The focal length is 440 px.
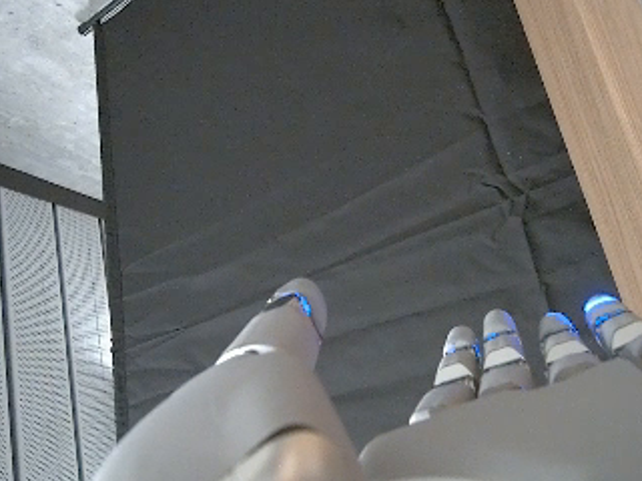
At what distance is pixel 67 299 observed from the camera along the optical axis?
69.17 inches

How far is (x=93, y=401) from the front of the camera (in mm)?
1698

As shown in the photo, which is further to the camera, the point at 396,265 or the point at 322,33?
the point at 322,33

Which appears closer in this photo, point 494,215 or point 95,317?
point 494,215

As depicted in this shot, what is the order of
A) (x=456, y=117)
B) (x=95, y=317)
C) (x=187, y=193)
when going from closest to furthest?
(x=456, y=117) → (x=187, y=193) → (x=95, y=317)

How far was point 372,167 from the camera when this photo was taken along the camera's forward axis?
28.21 inches

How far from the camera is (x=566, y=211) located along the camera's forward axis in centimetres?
54.9

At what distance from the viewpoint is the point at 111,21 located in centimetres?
115.1

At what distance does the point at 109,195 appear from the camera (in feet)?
3.348

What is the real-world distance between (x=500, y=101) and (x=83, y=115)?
136.2 centimetres

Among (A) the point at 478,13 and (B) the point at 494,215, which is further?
(A) the point at 478,13

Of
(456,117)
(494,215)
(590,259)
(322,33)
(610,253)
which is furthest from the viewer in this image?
(322,33)

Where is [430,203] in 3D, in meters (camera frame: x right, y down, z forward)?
(0.166, -0.050, 0.653)

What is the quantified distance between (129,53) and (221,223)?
485 millimetres

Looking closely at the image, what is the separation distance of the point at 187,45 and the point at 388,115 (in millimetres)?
504

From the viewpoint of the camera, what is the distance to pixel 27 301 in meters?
1.622

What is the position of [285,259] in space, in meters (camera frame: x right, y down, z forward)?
(-0.054, 0.032, 0.771)

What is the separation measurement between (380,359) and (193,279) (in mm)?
393

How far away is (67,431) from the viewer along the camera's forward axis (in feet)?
5.191

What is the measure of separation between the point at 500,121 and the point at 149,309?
0.700 m

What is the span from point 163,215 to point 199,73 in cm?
27.4

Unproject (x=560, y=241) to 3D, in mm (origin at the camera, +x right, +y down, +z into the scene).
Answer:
(315, 1, 546)

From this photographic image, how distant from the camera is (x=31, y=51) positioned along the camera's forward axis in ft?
4.276
